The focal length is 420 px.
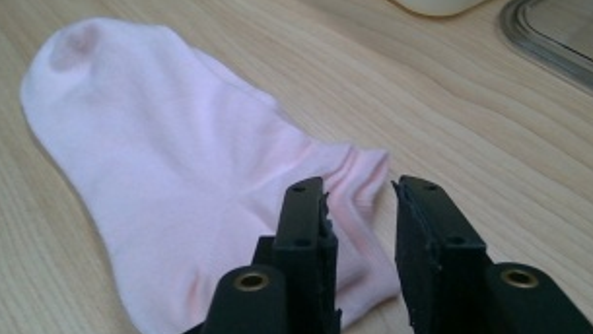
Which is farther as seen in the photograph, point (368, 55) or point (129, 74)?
point (368, 55)

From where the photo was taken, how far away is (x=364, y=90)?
204 mm

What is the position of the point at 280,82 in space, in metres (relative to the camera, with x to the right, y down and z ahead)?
(-0.007, -0.041, 0.209)

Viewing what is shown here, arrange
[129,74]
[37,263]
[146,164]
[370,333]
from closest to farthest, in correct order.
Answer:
[370,333] < [37,263] < [146,164] < [129,74]

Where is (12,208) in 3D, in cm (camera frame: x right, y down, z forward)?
(-10.9, 1.6, 17.0)

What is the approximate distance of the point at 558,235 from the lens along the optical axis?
15.1 centimetres

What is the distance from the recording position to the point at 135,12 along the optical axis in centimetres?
25.2

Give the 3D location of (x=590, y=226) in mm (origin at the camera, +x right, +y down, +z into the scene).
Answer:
(112, 23, 152)

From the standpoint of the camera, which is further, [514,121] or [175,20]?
[175,20]

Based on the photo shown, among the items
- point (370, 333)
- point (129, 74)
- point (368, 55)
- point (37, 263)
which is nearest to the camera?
point (370, 333)

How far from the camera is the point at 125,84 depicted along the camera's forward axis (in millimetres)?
197

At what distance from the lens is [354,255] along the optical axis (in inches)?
5.57

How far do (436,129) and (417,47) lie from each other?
0.059 m

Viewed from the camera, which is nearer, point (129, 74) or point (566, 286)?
point (566, 286)

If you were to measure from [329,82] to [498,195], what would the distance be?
0.310ft

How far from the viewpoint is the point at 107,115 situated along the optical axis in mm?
192

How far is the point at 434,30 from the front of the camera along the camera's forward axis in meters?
0.232

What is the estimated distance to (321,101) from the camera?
0.200 metres

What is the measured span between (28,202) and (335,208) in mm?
120

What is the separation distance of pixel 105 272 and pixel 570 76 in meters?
0.226

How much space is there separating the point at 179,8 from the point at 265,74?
8.0 cm

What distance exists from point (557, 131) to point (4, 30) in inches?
11.40

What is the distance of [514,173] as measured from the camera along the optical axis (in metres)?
0.169
